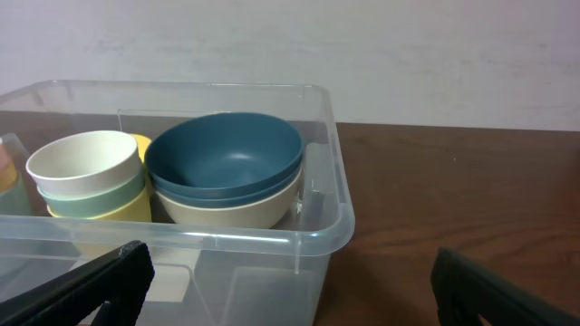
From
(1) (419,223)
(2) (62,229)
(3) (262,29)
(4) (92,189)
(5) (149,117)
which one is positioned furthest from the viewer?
(3) (262,29)

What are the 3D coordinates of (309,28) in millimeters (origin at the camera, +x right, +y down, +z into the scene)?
(38, -232, 510)

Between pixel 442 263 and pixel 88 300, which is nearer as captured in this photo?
pixel 88 300

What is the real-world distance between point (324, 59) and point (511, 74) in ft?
1.10

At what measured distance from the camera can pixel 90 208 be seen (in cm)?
21.4

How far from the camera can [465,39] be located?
500 mm

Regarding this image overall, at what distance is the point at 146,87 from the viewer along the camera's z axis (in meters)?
0.38

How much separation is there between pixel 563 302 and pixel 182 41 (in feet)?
2.06

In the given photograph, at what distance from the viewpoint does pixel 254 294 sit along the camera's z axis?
19.8cm

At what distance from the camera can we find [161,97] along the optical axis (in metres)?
0.39

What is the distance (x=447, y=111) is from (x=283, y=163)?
398 mm

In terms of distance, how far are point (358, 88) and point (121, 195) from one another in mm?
454

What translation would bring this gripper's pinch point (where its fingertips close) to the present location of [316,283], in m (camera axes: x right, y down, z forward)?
(0.019, 0.042, 0.090)

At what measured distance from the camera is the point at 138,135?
39.2 cm

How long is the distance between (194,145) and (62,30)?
17.21 inches

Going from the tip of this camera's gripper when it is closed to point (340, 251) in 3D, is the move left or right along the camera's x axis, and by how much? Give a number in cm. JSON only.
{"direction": "right", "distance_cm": 5.6}

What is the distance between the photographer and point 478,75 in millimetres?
528

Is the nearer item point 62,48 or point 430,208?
point 430,208

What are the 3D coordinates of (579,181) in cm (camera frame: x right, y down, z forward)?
(42.1, 2.9, 42.1)

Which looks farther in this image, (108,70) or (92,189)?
(108,70)

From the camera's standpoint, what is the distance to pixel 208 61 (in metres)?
0.56

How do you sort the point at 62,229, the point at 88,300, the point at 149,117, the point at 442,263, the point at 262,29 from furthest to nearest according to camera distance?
1. the point at 262,29
2. the point at 149,117
3. the point at 62,229
4. the point at 442,263
5. the point at 88,300

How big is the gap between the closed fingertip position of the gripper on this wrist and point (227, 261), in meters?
0.08

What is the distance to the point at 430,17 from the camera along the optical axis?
19.18 inches

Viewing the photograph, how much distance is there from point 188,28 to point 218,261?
49.0 centimetres

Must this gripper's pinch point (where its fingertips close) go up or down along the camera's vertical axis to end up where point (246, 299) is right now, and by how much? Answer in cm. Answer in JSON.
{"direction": "down", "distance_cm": 6.1}

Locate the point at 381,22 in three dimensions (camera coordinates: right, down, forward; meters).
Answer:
(0.160, -0.237, 0.495)
